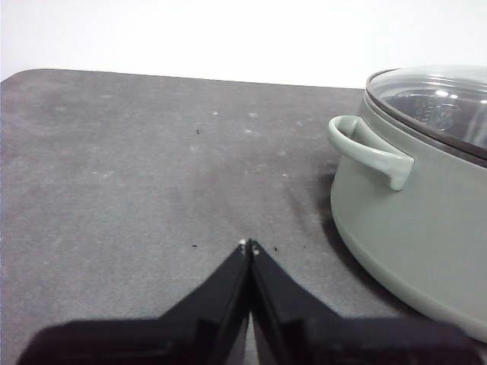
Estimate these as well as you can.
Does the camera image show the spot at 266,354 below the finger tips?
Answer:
yes
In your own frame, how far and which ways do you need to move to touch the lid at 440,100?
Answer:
right: 17.9 centimetres, up: 3.0 centimetres and forward: 21.7 centimetres
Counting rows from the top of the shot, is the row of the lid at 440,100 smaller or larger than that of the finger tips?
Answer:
smaller
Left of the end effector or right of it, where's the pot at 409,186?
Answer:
right
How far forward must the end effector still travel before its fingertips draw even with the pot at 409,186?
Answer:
approximately 9.1 centimetres
